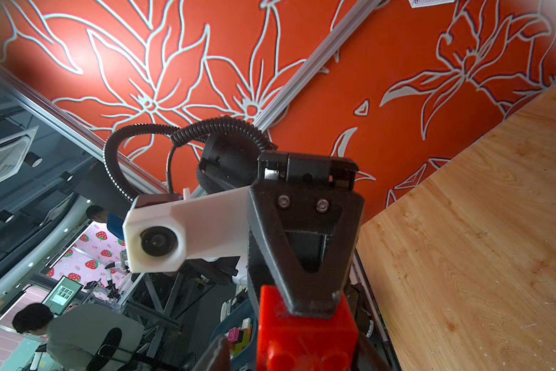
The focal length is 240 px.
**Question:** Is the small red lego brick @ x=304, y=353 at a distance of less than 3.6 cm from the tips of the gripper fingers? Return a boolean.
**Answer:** true

